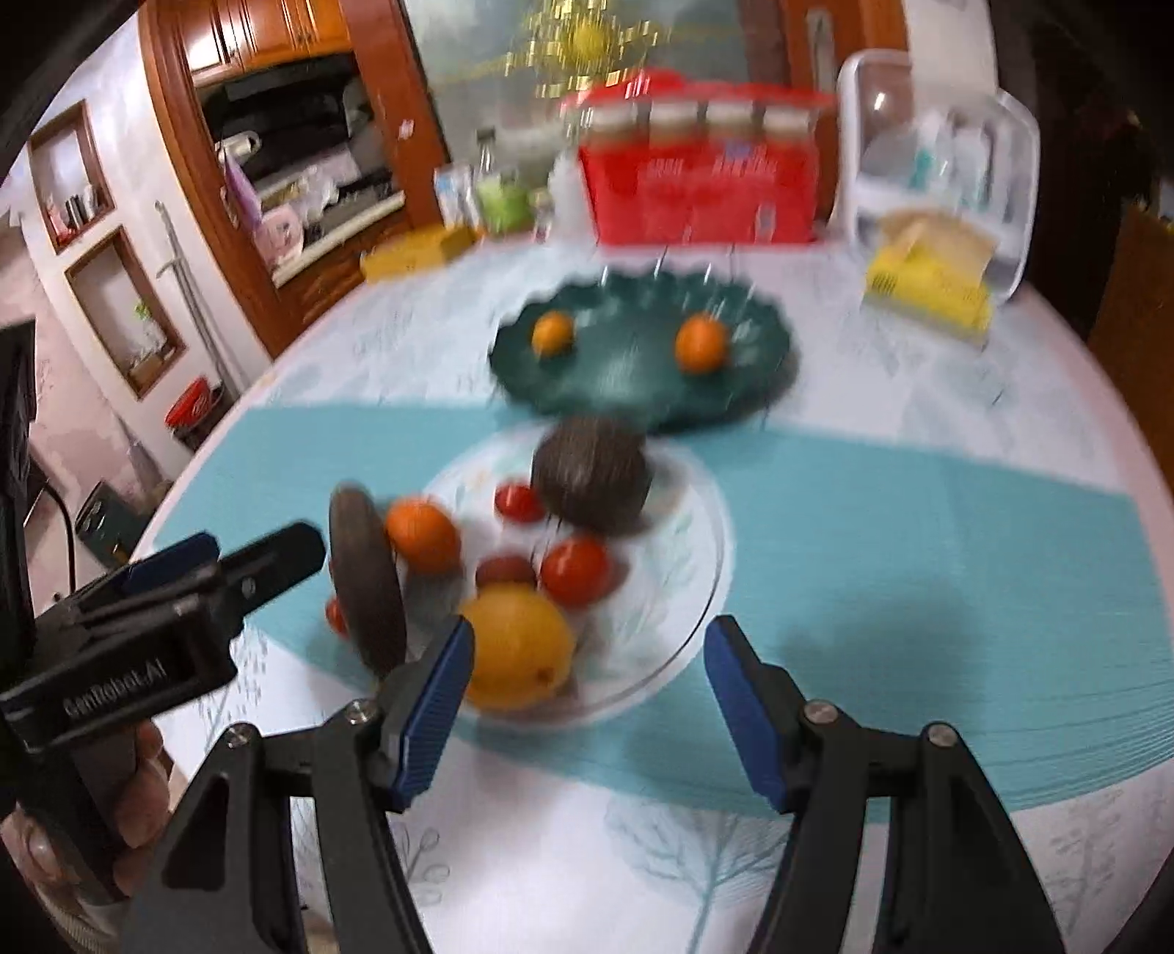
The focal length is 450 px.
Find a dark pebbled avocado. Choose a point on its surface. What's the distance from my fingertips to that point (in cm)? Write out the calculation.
Where the fingertips would meet: at (593, 628), depth ≈ 12.9 cm
Dark pebbled avocado: at (588, 475), depth ≈ 21.0 cm
Forward = object depth - fingertip depth = 21.0 - 12.9 = 8.1 cm
Right of the fingertips ≈ -0.1 cm
Down from the fingertips ≈ -5.0 cm
Straight-line distance = √(forward² + right² + down²) = √(8.1² + (-0.1)² + (-5.0)²) = 9.5 cm
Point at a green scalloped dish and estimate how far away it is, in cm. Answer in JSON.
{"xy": [621, 369], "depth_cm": 32.9}
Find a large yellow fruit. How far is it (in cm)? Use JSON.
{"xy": [523, 641], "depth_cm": 16.5}
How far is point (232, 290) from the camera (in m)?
0.906
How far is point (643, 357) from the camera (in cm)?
33.4
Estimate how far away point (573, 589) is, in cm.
20.5
